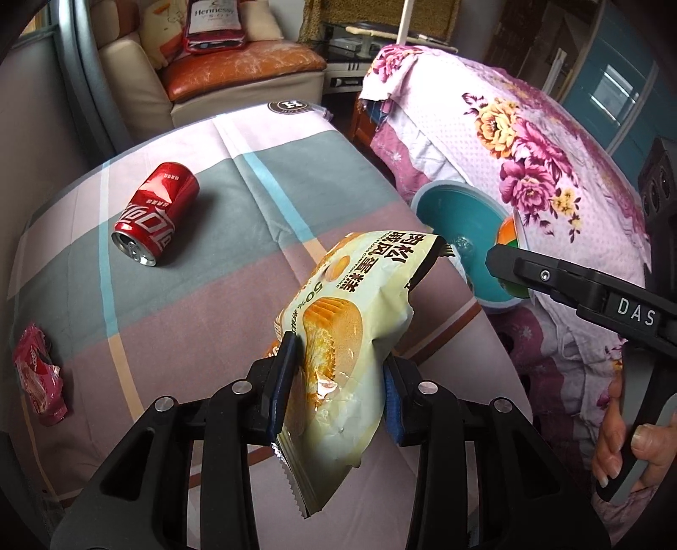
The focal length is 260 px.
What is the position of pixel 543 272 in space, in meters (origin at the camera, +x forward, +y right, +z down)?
(0.094, 0.102, -0.001)

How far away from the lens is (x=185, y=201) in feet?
0.71

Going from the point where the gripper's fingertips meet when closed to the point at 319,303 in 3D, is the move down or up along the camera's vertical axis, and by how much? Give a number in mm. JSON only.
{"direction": "up", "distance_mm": 23}

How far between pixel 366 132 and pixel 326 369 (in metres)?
0.92

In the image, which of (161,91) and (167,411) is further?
(161,91)

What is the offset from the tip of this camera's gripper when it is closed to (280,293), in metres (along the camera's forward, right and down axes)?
(0.082, -0.042, -0.019)

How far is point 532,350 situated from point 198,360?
66.5 centimetres

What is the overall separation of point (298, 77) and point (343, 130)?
1.342ft

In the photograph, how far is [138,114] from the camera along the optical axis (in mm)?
570

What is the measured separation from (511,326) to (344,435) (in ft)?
2.18

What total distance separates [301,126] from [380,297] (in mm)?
333

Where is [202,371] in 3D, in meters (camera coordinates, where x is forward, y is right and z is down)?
(0.174, -0.100, 0.075)

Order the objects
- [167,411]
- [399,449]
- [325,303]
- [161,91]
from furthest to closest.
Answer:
[161,91], [399,449], [325,303], [167,411]

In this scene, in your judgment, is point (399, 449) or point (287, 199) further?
point (287, 199)

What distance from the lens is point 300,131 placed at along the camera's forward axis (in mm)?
326

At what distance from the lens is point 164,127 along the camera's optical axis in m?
0.68

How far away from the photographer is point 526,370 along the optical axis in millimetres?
499

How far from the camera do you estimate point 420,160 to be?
599 mm

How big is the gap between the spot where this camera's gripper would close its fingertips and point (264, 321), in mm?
87

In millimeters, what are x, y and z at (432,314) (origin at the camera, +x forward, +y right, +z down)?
(219, 91, 35)

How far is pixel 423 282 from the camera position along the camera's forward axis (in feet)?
0.77

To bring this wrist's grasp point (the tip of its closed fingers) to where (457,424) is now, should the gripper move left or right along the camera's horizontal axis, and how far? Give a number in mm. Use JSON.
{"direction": "right", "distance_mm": 35}

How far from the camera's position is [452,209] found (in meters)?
0.43

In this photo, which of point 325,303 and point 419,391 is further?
point 325,303

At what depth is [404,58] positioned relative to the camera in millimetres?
468

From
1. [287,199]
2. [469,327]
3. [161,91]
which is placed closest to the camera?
[469,327]

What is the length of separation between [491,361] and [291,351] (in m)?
0.20
